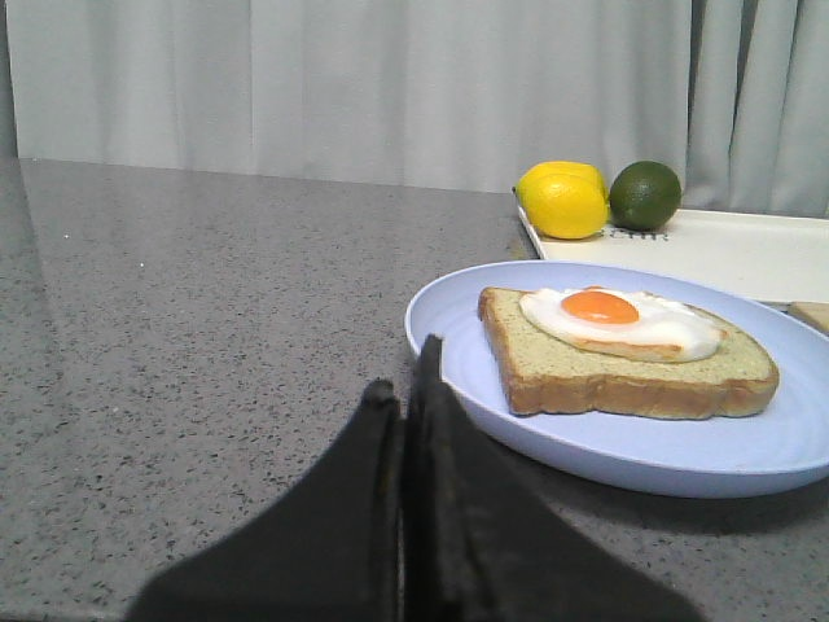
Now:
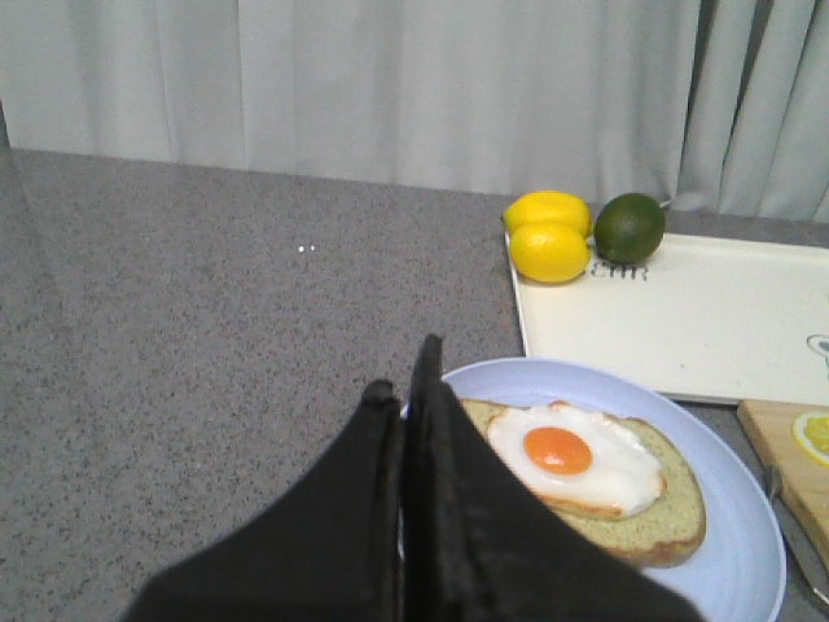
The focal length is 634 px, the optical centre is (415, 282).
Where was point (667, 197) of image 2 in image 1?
hidden
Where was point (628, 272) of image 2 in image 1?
[648, 236]
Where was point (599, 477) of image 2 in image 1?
[649, 327]
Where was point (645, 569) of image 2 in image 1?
[714, 421]
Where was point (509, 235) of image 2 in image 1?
[523, 201]
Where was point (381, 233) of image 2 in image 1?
[391, 212]
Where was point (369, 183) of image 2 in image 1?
[377, 186]
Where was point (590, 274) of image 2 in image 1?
[608, 236]
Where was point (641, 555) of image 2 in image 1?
[710, 388]
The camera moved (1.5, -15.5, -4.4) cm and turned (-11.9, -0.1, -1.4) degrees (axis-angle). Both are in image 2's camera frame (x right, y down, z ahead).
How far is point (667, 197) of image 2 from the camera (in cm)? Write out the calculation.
In image 1: hidden, so can't triangulate
Depth by eye: about 77.6 cm
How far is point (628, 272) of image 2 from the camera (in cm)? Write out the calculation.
In image 1: (648, 236)
Lens distortion: small
Corrected for the turn = (648, 236) rotated by (11.9, 0.1, 1.4) degrees = (661, 106)
Disparity in y = 106 - 272 = -166 px
Pixels from centre = 106 - 282 = -176 px
Depth = (focal length * move down - pixels from centre * move ahead) / disparity = (634 * (-15.5) - (-176) * (-4.4)) / (-166) = (-9827 - 774.4) / (-166) = -10601.4 / (-166) = 63.9 cm
